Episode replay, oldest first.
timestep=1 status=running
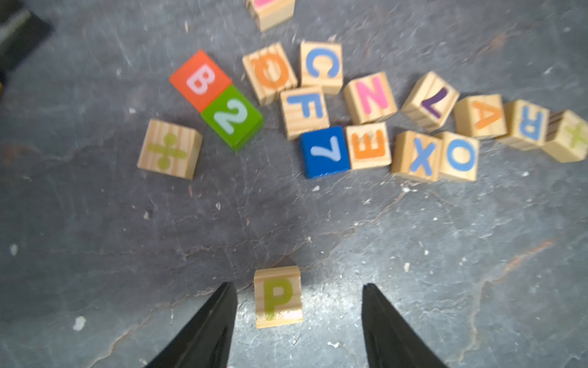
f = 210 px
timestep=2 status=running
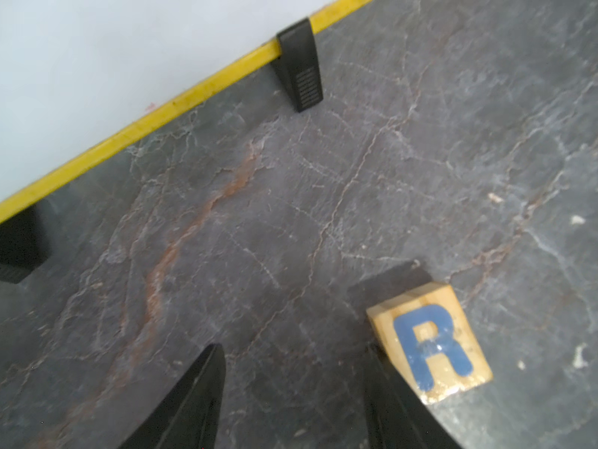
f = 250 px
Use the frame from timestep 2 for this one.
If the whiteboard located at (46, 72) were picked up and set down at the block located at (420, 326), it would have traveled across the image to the right.
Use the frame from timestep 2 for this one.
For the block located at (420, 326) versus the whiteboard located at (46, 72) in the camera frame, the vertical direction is down.
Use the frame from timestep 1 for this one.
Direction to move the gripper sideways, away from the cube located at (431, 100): left.
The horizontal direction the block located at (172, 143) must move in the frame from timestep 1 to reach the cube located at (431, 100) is right.
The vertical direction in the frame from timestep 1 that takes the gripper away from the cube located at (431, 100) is down.
